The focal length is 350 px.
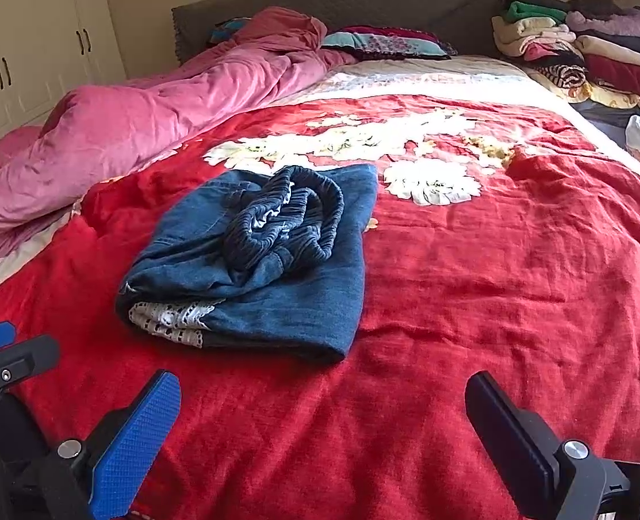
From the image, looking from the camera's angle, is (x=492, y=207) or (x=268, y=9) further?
(x=268, y=9)

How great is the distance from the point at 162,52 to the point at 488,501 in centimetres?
308.4

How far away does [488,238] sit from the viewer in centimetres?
28.1

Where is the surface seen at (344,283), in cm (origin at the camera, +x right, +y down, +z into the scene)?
(1.7, 1.6, 24.3)

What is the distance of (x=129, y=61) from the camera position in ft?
7.78

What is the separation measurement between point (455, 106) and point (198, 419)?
70.3cm

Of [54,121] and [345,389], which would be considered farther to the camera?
[54,121]

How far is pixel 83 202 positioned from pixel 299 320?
1.577 ft

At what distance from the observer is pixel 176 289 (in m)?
0.23

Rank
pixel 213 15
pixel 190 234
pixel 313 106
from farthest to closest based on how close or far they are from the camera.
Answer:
1. pixel 213 15
2. pixel 313 106
3. pixel 190 234

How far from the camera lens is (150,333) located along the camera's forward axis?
0.836ft

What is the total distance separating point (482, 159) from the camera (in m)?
0.41

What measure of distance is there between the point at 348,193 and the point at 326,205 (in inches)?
1.82

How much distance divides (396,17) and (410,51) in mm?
430

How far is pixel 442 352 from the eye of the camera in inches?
8.04

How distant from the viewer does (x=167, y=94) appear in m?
0.69

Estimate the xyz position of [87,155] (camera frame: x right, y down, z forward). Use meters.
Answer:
(-0.424, -0.195, 0.524)

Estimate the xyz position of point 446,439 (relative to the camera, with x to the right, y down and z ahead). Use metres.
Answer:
(0.067, 0.094, 0.160)

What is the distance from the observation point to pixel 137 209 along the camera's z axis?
1.495 ft

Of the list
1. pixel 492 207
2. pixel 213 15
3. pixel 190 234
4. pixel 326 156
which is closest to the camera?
pixel 190 234

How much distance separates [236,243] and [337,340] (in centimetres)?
9.7

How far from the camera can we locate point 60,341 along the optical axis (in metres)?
0.26

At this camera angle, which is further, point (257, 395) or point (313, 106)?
point (313, 106)
